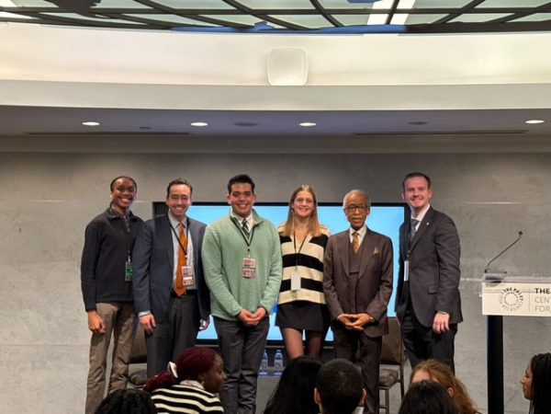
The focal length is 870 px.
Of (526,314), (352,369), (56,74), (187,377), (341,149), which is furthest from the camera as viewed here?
(341,149)

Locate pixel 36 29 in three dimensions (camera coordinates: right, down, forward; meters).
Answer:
(-1.87, -1.38, 6.81)

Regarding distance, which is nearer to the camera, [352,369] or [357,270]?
[352,369]

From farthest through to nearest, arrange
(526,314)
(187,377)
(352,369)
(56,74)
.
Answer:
(56,74) > (526,314) > (187,377) > (352,369)

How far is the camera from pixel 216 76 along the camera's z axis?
22.8 ft

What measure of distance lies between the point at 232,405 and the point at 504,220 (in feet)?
11.3

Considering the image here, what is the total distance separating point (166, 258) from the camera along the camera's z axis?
243 inches

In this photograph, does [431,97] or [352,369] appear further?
[431,97]

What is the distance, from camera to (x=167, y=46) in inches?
274

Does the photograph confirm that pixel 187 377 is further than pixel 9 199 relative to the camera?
No

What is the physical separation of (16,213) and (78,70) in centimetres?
197

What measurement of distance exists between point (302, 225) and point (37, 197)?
3154 millimetres

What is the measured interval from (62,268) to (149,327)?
2378mm

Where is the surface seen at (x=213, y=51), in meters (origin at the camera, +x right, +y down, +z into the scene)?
(-0.49, -1.24, 6.96)

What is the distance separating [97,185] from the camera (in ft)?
26.9

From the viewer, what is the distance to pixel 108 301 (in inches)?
248

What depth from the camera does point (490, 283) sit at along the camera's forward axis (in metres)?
5.76

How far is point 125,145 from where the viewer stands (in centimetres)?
817

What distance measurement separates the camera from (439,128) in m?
7.54

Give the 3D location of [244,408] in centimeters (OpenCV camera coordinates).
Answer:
(-21, 138, 596)

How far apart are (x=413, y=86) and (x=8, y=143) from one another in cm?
393

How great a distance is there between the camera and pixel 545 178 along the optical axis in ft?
26.6

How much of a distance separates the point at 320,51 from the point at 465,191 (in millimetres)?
2122
